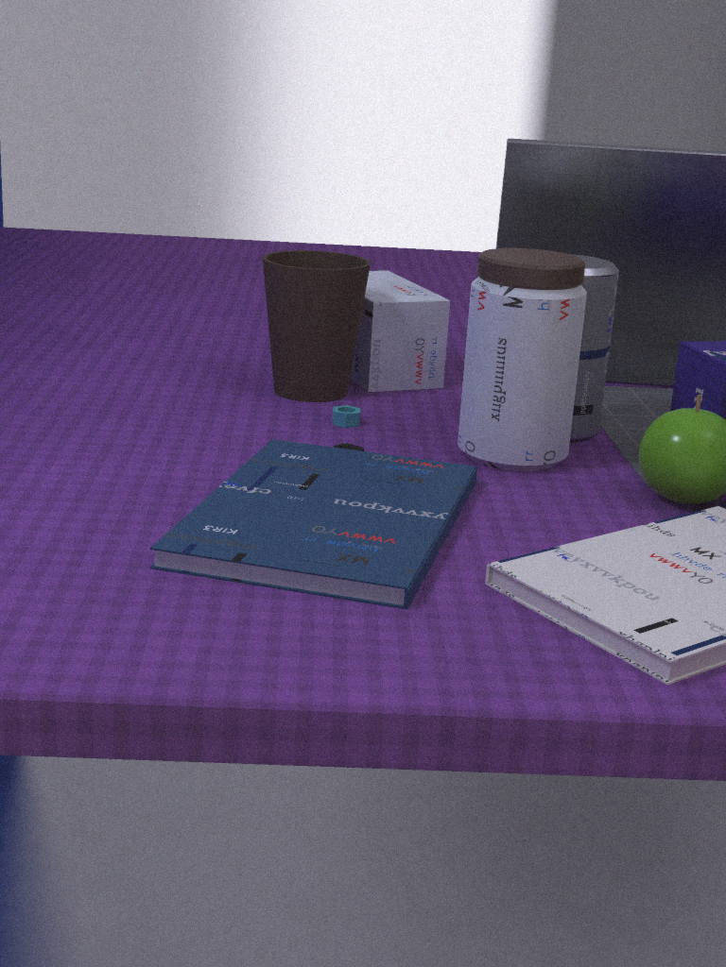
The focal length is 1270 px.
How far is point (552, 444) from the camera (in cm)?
81.7
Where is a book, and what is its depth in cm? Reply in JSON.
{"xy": [634, 592], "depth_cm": 62.1}
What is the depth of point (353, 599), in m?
0.622
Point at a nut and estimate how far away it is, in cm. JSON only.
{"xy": [346, 416], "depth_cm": 88.8}
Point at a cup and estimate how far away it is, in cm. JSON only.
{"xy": [314, 321], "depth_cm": 91.9}
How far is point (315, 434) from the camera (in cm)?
87.2
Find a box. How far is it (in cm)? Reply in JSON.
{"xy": [400, 336], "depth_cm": 97.4}
